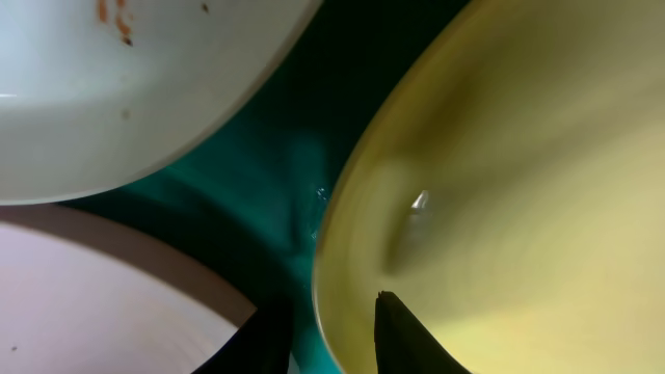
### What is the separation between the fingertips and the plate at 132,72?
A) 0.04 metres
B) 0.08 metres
B

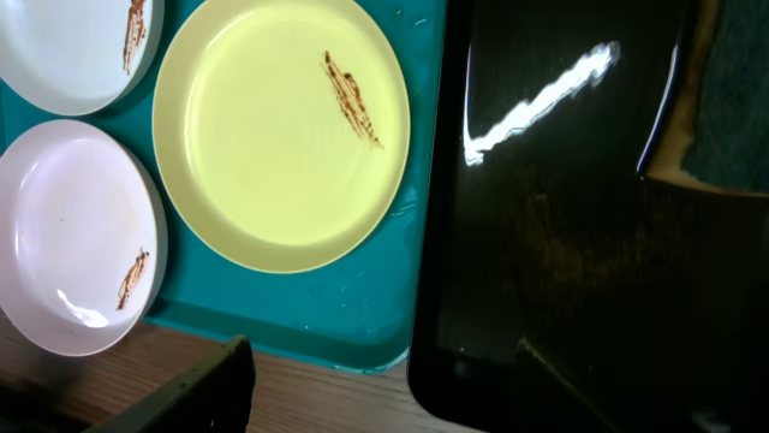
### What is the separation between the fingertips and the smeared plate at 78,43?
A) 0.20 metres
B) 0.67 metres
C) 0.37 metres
C

